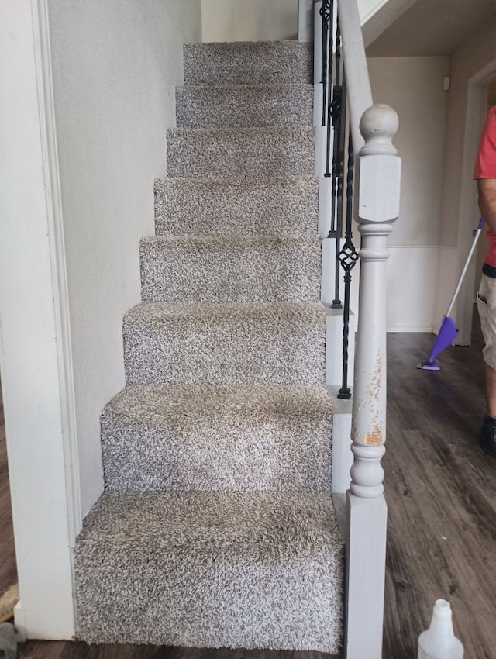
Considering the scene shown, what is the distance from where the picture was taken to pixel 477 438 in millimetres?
2172

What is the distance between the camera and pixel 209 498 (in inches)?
46.4

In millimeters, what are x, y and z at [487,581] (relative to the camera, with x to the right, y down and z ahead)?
(626, 659, 1285)

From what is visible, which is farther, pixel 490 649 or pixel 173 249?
pixel 173 249

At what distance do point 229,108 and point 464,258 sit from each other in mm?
2531

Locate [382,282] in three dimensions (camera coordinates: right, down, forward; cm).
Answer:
(25, -9, 90)

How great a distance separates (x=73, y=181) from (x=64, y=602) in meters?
0.89

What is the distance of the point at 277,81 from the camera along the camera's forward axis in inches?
98.0

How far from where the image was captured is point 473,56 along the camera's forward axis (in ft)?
12.2

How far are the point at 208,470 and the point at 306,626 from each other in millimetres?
394

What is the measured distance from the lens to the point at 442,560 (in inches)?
53.9

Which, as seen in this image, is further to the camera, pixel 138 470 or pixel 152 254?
pixel 152 254

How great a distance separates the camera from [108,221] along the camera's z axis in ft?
4.17

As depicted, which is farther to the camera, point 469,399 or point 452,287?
point 452,287

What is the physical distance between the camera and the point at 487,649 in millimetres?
1062

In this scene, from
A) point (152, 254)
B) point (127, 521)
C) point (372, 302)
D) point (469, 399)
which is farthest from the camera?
point (469, 399)

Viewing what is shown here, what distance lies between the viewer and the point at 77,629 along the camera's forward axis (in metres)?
1.04

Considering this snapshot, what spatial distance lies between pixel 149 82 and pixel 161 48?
1.10 ft

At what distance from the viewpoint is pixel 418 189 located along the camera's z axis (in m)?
4.34

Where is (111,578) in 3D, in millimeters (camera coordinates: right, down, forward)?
(-280, 510, 1005)

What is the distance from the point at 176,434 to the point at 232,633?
0.43m

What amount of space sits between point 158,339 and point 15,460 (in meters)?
0.51

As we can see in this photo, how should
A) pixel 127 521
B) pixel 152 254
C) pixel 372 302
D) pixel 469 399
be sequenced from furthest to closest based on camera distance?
pixel 469 399, pixel 152 254, pixel 127 521, pixel 372 302
